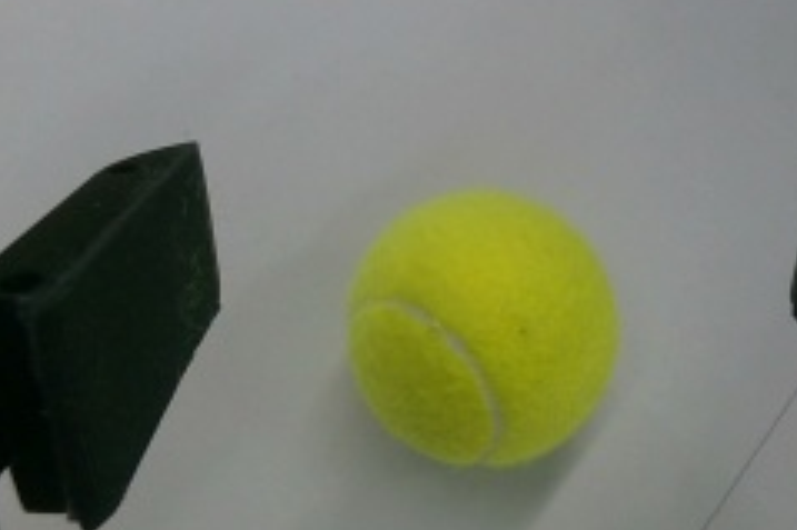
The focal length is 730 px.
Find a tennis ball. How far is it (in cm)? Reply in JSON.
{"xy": [481, 328], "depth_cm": 14.9}
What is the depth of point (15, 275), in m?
0.068
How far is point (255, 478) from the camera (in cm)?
18.6
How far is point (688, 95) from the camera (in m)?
0.273
